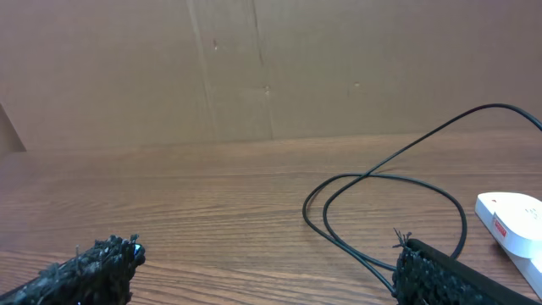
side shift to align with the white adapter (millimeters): 241 to the right
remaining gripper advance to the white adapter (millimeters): 154
